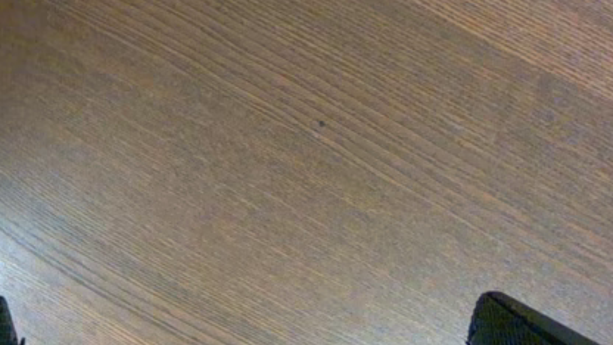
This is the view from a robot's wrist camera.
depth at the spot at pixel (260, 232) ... 31.5 centimeters.
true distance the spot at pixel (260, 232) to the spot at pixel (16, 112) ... 18.5 centimeters.
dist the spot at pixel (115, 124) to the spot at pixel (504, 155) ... 24.9 centimeters.
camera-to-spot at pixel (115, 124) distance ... 30.6 centimeters.
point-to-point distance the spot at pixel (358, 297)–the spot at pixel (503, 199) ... 10.9 centimeters.
